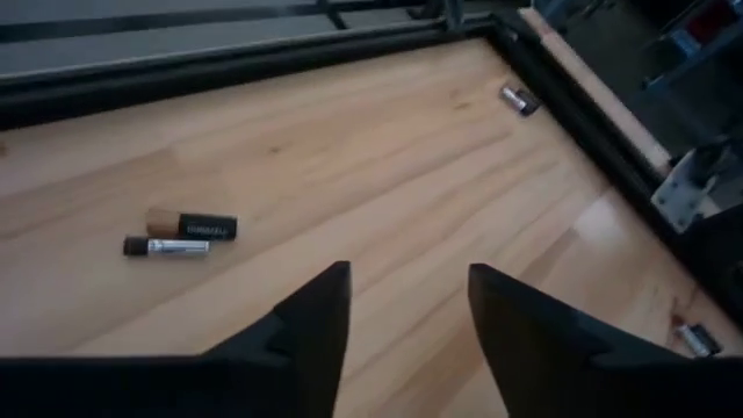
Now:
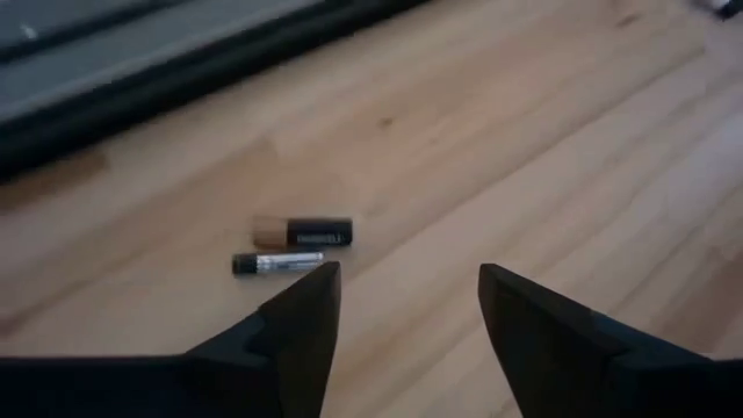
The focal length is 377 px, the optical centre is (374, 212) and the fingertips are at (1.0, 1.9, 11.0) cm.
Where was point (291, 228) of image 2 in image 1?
[182, 220]
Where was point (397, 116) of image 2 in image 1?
[284, 147]
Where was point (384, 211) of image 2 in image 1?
[266, 216]
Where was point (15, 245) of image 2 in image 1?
out of view
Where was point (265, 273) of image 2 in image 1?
[154, 255]
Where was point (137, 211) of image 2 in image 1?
[33, 194]
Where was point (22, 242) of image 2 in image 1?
out of view
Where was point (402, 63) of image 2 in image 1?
[292, 109]
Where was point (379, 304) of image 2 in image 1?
[254, 287]
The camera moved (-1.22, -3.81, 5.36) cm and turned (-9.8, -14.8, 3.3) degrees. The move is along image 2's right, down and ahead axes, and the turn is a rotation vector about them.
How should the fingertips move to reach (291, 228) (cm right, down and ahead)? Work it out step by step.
Same point in image 1: (182, 220)
Lens distortion: small
With the camera's turn undone = (182, 220) rotated by (9.8, 14.8, -3.3) degrees = (291, 165)
Shift in y = 165 - 228 = -63 px
Pixels from centre = 165 - 212 = -47 px
Depth = (focal length × move down - pixels from centre × move ahead) / shift = (377 × (-3.81) - (-47) × 5.36) / (-63) = (-1436.37 - (-251.92)) / (-63) = -1184.45 / (-63) = 18.8 cm
Right of the camera = (x - centre x) × depth / focal length = (291 - 374) × 18.8 / 377 = -4.1 cm
Down from the camera = (y - centre y) × depth / focal length = (228 - 212) × 18.8 / 377 = 0.8 cm
Offset = (right, down, depth) - fingertips = (-4.1, 0.8, 18.8) - (1.0, 1.9, 11.0) = (-5.1, -1.1, 7.8) cm
If I closed now, would that point be between the fingertips? no
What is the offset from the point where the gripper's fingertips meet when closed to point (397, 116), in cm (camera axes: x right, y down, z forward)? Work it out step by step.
Same point in image 1: (284, 147)
Lens distortion: small
With the camera's turn undone = (284, 147) rotated by (9.8, 14.8, -3.3) degrees = (376, 83)
Shift in y = 83 - 116 = -33 px
Pixels from centre = 83 - 212 = -129 px
Depth = (focal length × move down - pixels from centre × move ahead) / shift = (377 × (-3.81) - (-129) × 5.36) / (-33) = (-1436.37 - (-691.44)) / (-33) = -744.93 / (-33) = 22.6 cm
Right of the camera = (x - centre x) × depth / focal length = (397 - 374) × 22.6 / 377 = 1.4 cm
Down from the camera = (y - centre y) × depth / focal length = (116 - 212) × 22.6 / 377 = -5.8 cm
Offset = (right, down, depth) - fingertips = (1.4, -5.8, 22.6) - (1.0, 1.9, 11.0) = (0.4, -7.7, 11.6) cm
If I closed now, would that point be between the fingertips? no
